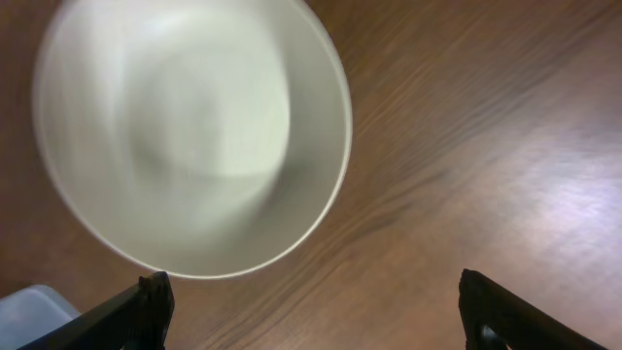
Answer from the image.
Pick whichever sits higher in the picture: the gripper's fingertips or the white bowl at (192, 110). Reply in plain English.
In the picture, the white bowl at (192, 110) appears higher than the gripper's fingertips.
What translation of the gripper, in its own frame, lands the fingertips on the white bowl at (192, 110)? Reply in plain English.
To land the fingertips on the white bowl at (192, 110), translate the gripper 8.9 centimeters left, 1.6 centimeters up and 16.5 centimeters forward.
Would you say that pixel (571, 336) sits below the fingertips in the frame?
Yes.
